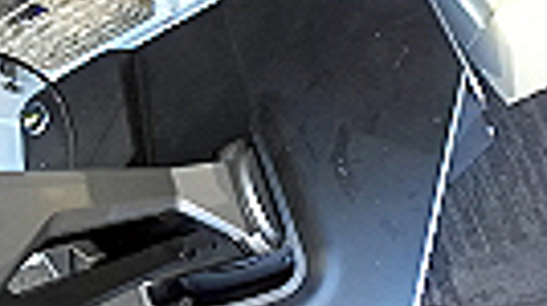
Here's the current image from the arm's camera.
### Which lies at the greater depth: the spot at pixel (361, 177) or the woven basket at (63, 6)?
the woven basket at (63, 6)

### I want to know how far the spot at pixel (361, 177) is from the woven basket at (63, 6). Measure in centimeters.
58.6cm

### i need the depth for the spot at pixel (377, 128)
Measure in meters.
0.403m

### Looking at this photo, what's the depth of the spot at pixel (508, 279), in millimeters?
640mm

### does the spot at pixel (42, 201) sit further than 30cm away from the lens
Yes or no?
no

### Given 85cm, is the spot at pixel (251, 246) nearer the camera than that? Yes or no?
yes

